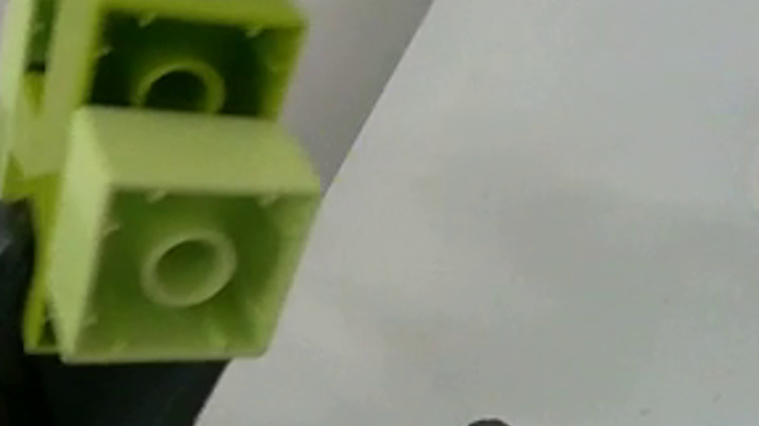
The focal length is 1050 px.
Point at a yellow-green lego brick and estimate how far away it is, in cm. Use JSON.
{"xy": [186, 213], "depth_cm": 14.3}
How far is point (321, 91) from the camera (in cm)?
76.2
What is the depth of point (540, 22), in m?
0.558
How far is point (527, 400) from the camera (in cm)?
43.2
